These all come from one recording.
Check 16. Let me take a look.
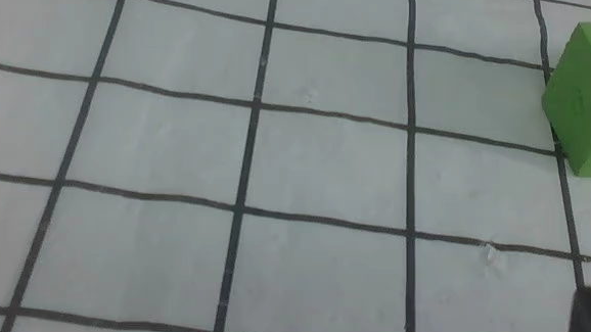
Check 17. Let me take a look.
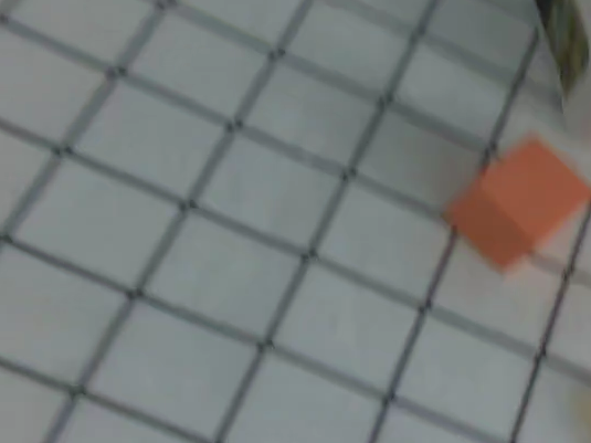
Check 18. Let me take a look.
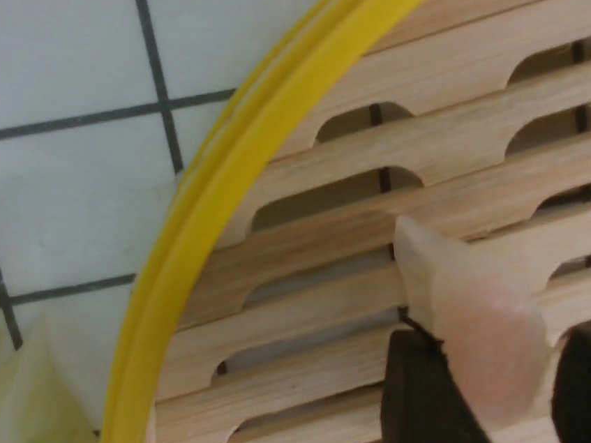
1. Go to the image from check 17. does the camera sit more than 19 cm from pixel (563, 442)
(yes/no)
Yes.
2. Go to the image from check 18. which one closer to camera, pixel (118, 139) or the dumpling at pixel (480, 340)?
dumpling at pixel (480, 340)
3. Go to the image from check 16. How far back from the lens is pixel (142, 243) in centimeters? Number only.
25
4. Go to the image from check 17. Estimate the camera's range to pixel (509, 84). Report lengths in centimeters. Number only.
42
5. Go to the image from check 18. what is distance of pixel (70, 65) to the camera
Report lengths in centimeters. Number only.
14
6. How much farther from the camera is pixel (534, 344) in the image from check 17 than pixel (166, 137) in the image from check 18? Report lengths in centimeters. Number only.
22
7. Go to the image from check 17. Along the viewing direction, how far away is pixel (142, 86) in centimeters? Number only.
38
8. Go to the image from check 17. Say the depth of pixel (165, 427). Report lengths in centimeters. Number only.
33
